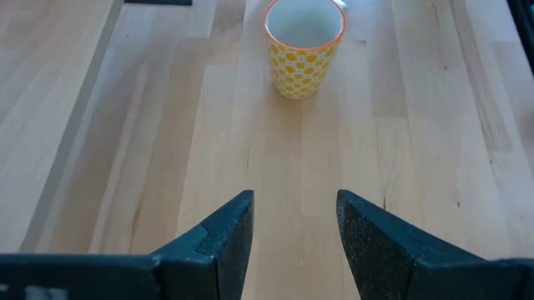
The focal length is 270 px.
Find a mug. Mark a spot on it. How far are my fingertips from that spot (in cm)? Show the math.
Where the fingertips would meet: pixel (294, 200), depth ≈ 11.0 cm
Mug: pixel (304, 22), depth ≈ 32.0 cm
Forward = object depth − fingertip depth = 32.0 − 11.0 = 21.0 cm
Right of the fingertips ≈ 3.2 cm
Down from the fingertips ≈ -17.5 cm
Distance = √(forward² + right² + down²) = √(21.0² + 3.2² + (-17.5)²) = 27.5 cm
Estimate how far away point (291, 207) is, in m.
0.32
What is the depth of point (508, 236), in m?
0.30
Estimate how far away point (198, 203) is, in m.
0.32
